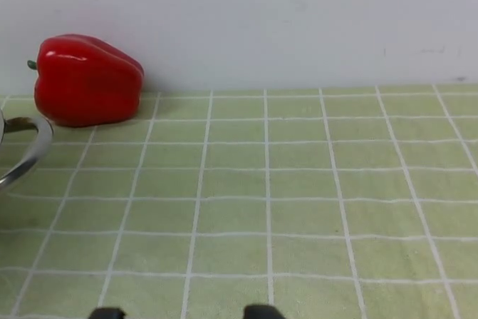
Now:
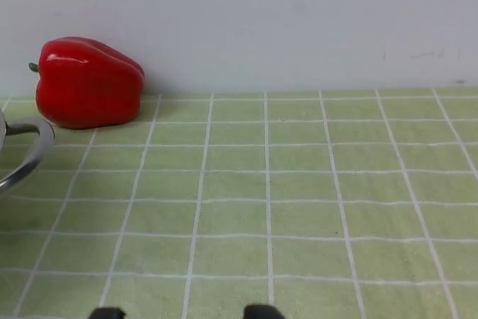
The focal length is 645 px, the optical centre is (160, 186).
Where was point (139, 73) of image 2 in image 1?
[139, 70]
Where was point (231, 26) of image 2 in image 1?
[231, 23]
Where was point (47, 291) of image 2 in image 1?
[46, 290]
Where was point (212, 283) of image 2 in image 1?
[212, 282]
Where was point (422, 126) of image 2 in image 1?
[422, 123]
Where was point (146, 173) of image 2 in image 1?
[145, 171]
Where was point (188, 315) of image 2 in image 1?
[187, 314]
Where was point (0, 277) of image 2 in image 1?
out of view
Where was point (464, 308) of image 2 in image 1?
[466, 307]
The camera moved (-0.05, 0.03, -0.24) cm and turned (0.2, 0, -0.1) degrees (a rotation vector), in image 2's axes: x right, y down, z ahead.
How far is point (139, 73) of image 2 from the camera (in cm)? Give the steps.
In image 1: (139, 70)
Lens distortion: small
Without the rotation = (139, 70) rotated by (-0.2, 0, 0.1) degrees = (139, 72)
Shift in y = 72 - 73 = -1 px, too small to triangulate
Depth ≈ 53.9 cm
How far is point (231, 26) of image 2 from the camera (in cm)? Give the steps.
In image 1: (231, 23)
Lens distortion: small
Without the rotation = (231, 23) rotated by (-0.2, 0, 0.1) degrees = (231, 26)
Shift in x = 231 - 231 = 0 px, too small to triangulate
Depth ≈ 53.9 cm
